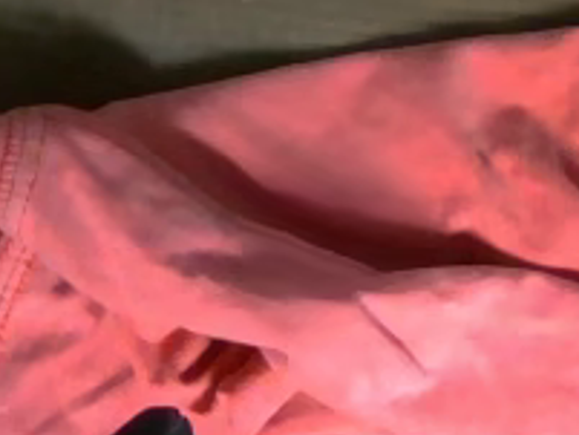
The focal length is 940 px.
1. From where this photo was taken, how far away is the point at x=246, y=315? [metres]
0.201 m.
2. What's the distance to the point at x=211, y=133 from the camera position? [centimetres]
22.7 cm.
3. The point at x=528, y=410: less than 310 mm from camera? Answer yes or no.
Yes.
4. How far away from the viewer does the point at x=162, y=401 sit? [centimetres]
25.1 cm.
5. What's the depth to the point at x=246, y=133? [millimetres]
229 mm.
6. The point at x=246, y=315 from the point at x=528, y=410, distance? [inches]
3.1 in.
